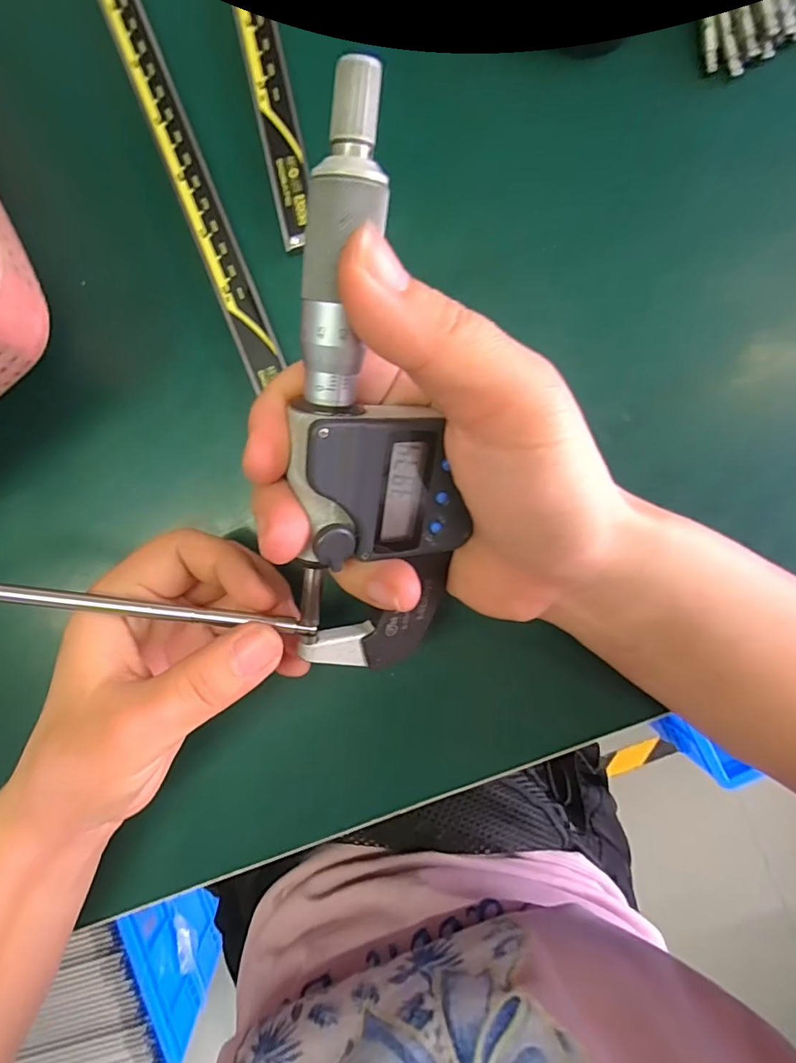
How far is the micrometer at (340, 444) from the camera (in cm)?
13.7
